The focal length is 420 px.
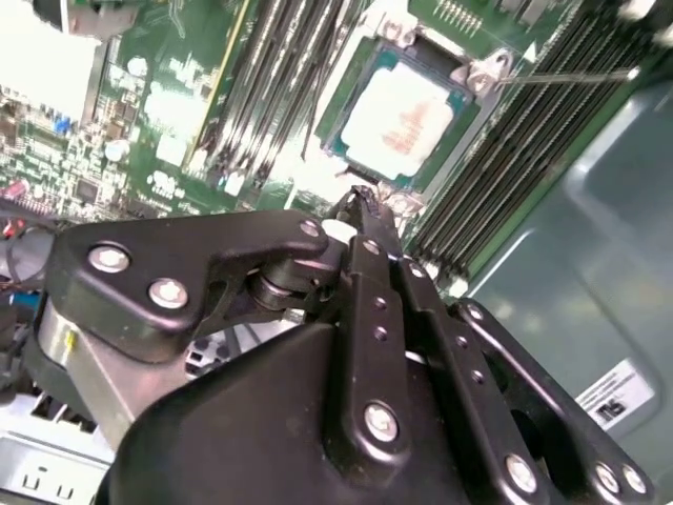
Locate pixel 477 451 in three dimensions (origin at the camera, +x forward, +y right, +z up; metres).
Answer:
(0.070, 0.024, -0.034)

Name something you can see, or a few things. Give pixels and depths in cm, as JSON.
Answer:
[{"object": "cpu", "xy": [405, 118], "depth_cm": 19.9}, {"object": "green motherboard", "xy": [159, 117], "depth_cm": 21.1}]

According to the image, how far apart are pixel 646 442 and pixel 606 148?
0.139 metres

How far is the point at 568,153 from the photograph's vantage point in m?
0.211

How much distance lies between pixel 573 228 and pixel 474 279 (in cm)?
6.7

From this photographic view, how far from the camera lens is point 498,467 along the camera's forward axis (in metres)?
0.066

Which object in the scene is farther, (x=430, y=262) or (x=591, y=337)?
(x=430, y=262)

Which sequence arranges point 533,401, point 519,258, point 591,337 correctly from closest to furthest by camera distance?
point 533,401 < point 591,337 < point 519,258

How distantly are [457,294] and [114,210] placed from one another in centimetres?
20.3

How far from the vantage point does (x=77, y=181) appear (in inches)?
9.09

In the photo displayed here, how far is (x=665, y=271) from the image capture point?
5.88 inches

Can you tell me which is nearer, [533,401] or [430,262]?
[533,401]

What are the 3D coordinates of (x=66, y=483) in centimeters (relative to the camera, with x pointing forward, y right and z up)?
(23.7, -15.4, -13.5)

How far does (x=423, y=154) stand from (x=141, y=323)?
0.170m

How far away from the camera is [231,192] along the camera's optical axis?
0.210 m

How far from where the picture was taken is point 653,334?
0.142 meters

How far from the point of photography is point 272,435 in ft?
0.204

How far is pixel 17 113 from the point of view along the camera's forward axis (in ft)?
0.694
